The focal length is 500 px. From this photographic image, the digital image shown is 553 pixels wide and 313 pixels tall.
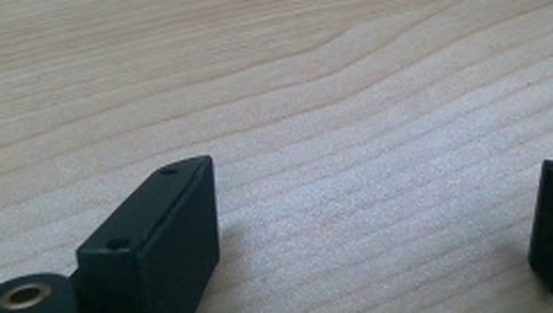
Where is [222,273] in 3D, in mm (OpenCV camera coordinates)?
(-11, 25, 109)

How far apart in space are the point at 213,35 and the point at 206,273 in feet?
0.246

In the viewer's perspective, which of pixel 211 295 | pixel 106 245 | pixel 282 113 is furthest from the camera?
pixel 282 113

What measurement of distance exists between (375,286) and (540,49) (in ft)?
0.272

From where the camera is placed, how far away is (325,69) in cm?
13.3

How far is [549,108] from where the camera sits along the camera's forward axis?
0.123 metres

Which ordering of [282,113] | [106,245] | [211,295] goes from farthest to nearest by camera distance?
1. [282,113]
2. [211,295]
3. [106,245]

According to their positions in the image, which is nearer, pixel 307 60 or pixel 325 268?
pixel 325 268

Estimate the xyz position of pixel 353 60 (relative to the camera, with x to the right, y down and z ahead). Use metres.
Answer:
(0.021, -0.026, 0.134)

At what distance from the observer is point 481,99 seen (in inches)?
4.94

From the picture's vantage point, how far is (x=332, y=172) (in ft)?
0.388

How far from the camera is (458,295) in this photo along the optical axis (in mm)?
102

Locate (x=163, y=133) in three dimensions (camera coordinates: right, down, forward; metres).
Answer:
(-0.028, -0.006, 0.127)

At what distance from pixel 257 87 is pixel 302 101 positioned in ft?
0.042

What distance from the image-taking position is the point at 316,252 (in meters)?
0.109

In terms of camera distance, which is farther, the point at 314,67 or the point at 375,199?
the point at 314,67

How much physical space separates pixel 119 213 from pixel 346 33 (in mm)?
89

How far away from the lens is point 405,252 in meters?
0.108

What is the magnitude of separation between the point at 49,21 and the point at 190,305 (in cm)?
10.5

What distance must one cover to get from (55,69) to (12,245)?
0.049m

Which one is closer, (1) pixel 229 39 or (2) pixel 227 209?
(2) pixel 227 209

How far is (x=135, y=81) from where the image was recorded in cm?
13.6

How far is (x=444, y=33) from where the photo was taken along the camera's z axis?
0.449ft
